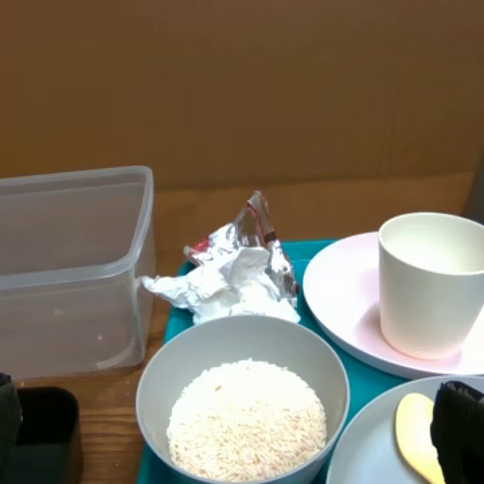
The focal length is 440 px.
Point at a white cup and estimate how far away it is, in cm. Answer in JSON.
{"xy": [438, 281], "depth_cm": 25.8}
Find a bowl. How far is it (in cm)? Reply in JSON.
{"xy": [233, 444], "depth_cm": 25.5}
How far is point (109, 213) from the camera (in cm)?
43.5
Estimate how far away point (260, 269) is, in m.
0.356
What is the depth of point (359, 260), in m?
0.410
